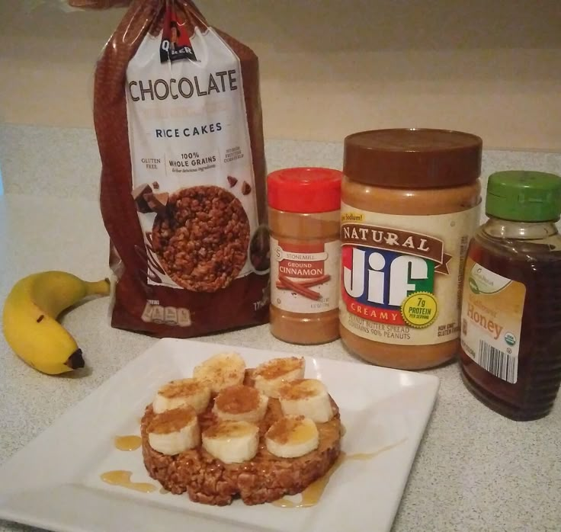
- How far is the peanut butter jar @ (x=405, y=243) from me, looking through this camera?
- By my estimate, the peanut butter jar @ (x=405, y=243) is 21.4 inches from the camera.
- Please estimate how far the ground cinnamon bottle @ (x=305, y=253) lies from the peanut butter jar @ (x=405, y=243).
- The ground cinnamon bottle @ (x=305, y=253) and the peanut butter jar @ (x=405, y=243) sit about 3.1 inches from each other.
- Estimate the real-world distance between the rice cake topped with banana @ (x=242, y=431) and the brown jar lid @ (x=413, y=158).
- The estimated distance from the brown jar lid @ (x=413, y=158) to the rice cake topped with banana @ (x=242, y=431) is 7.1 inches.
